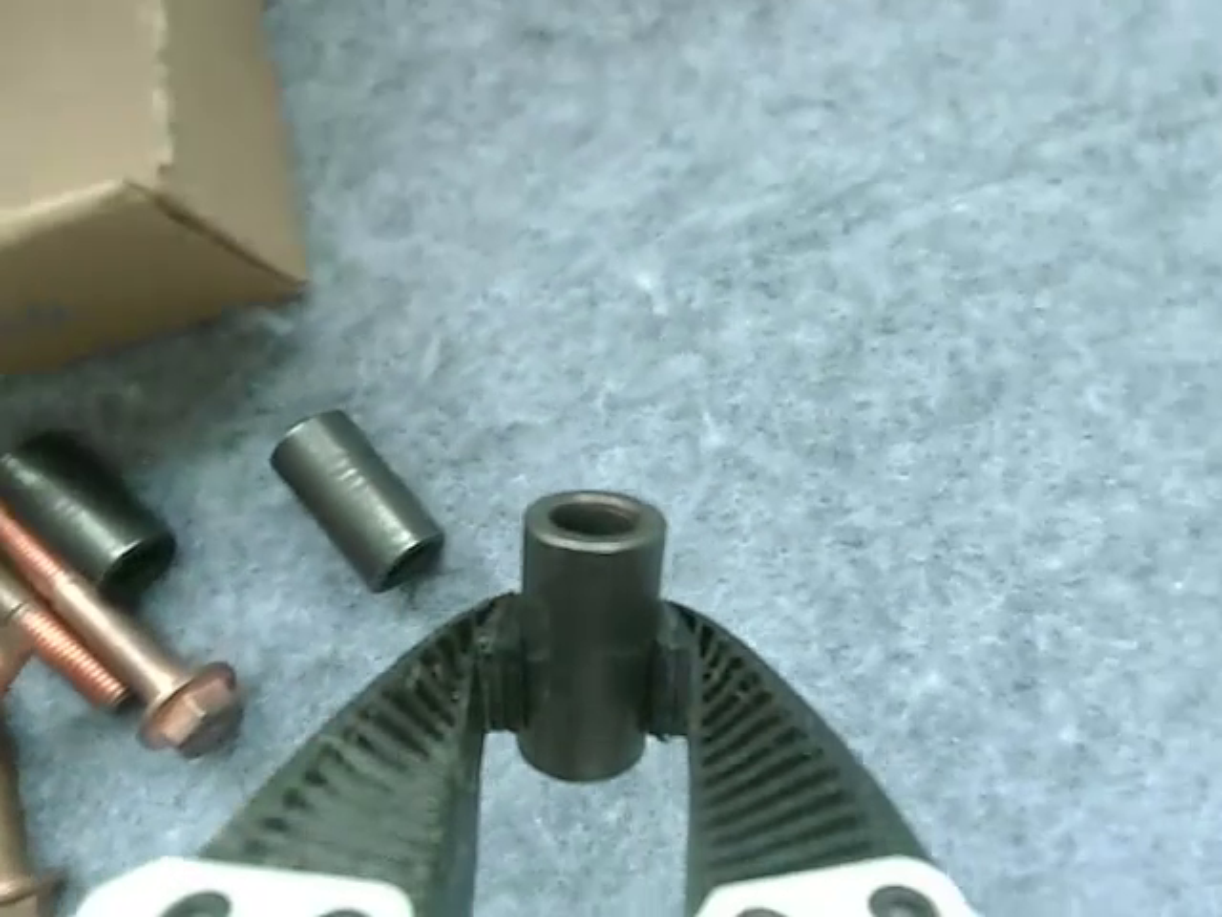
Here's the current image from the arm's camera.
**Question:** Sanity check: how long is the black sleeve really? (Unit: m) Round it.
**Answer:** 0.04 metres

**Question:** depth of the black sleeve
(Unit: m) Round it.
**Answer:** 0.10 metres

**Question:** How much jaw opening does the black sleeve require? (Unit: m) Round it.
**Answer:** 0.02 metres

